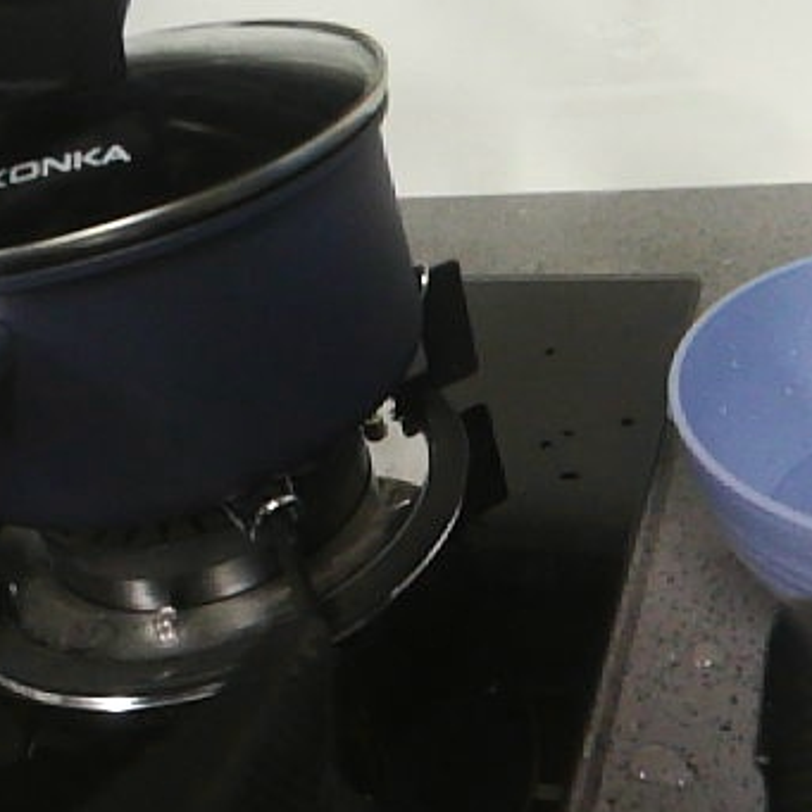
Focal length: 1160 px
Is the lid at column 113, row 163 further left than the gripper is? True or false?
True.
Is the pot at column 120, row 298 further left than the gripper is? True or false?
True.
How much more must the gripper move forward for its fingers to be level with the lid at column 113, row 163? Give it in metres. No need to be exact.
0.20 m.
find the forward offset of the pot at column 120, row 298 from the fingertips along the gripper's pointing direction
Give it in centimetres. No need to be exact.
17 cm.
